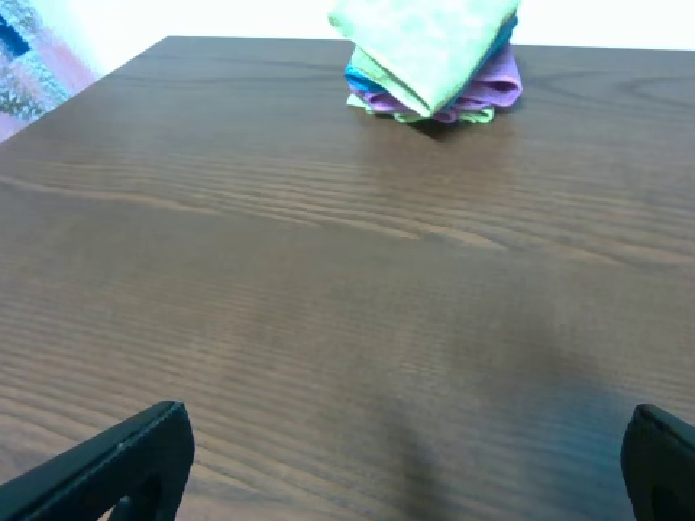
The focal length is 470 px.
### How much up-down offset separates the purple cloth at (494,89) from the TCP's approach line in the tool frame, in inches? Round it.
1 inch up

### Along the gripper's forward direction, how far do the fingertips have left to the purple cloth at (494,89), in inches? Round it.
15 inches

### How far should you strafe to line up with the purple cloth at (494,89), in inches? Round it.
3 inches right

